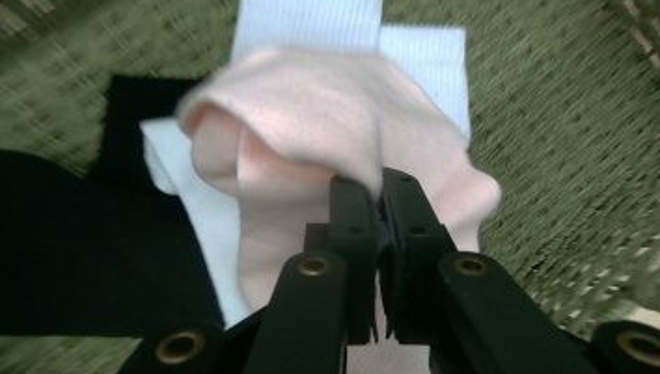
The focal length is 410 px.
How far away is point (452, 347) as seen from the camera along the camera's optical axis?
0.072 metres

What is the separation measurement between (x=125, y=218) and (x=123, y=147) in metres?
0.034

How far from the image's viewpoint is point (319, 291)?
0.216ft

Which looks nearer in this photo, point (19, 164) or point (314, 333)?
point (314, 333)

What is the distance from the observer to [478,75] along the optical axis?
0.222 meters

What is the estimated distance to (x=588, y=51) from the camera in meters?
0.234

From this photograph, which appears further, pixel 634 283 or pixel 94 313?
pixel 94 313

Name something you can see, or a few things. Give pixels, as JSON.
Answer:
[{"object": "pink sock", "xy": [310, 131]}]

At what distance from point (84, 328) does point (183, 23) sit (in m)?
0.149

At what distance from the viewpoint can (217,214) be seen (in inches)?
6.83

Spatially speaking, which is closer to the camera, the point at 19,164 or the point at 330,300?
the point at 330,300

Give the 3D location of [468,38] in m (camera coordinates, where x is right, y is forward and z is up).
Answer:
(0.077, 0.222, 0.083)

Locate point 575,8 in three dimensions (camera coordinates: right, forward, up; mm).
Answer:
(145, 233, 106)

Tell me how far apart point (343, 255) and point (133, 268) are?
131mm

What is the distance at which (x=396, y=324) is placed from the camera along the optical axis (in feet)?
0.273

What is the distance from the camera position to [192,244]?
6.96 inches

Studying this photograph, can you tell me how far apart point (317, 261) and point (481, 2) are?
0.688 feet

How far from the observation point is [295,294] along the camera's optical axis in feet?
0.213
